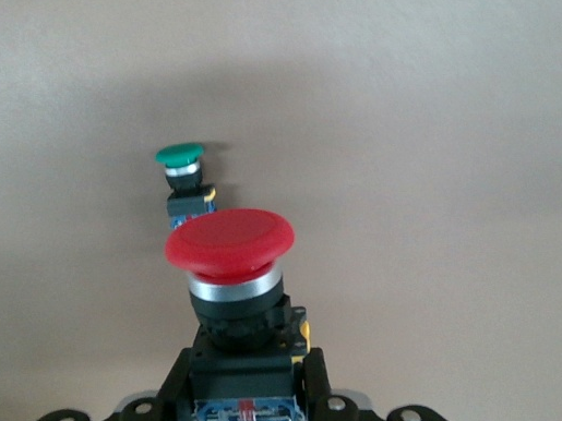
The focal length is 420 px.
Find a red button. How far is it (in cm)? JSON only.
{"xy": [228, 247], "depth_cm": 12.1}
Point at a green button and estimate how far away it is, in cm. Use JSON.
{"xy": [175, 156], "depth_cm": 32.8}
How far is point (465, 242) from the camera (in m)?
0.369
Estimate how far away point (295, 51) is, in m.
0.324
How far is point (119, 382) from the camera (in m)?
0.457
